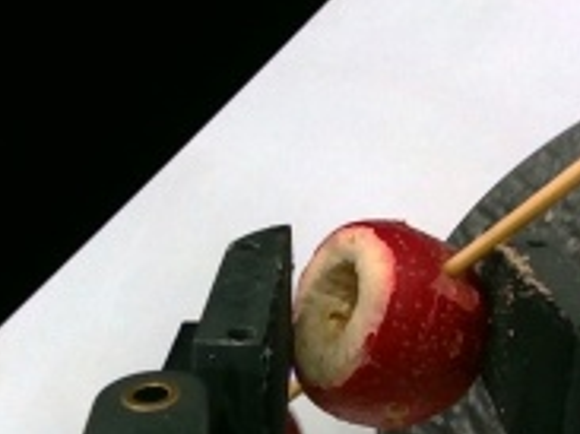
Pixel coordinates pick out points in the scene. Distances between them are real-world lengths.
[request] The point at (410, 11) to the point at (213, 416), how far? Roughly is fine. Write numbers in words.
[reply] forty centimetres
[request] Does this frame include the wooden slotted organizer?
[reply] no
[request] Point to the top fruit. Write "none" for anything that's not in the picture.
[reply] (385, 334)
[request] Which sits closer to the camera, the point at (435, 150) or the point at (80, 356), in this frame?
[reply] the point at (435, 150)
